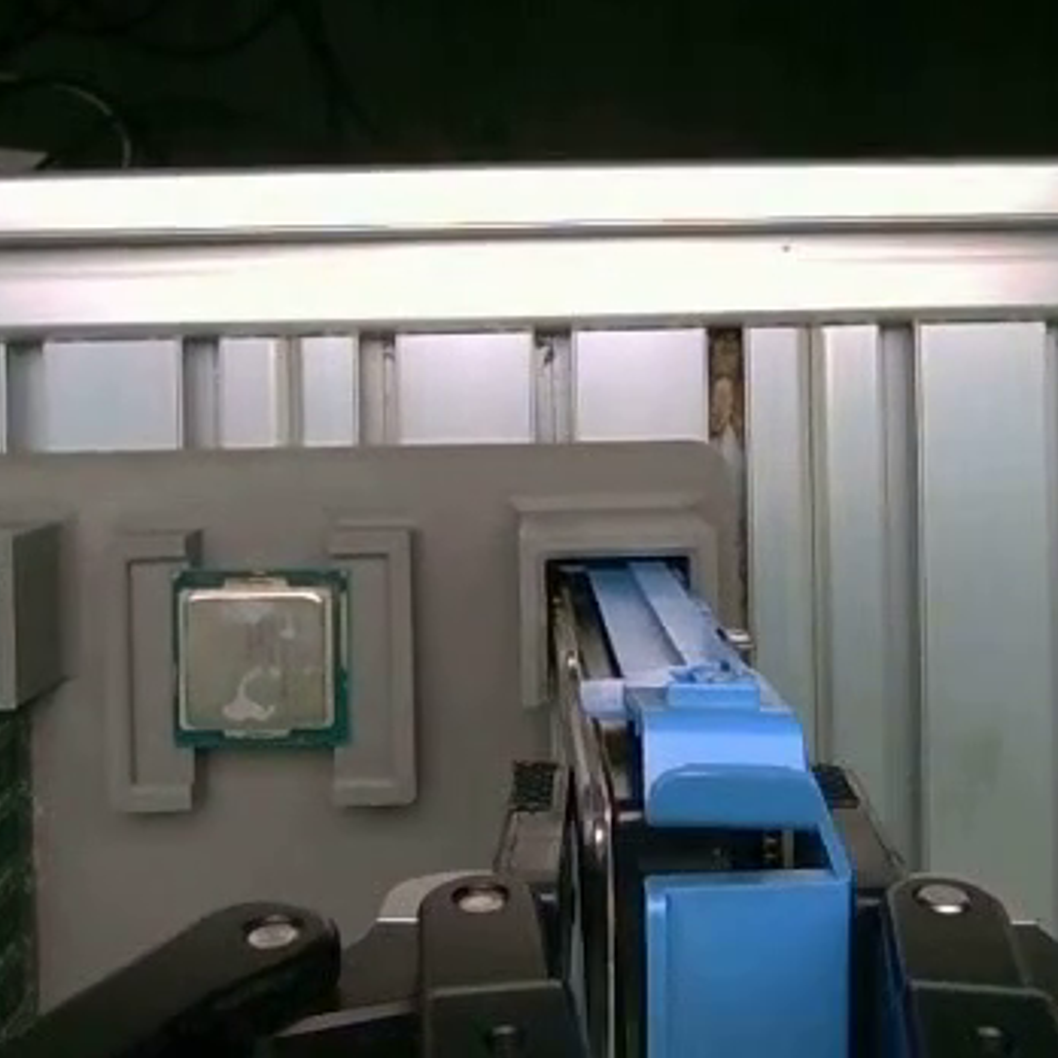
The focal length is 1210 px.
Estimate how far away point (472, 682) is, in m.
0.265
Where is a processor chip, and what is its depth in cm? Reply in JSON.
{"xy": [266, 661], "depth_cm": 25.2}
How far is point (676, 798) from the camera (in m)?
0.123
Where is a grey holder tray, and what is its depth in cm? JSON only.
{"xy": [460, 515], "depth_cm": 26.6}
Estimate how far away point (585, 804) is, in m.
0.138
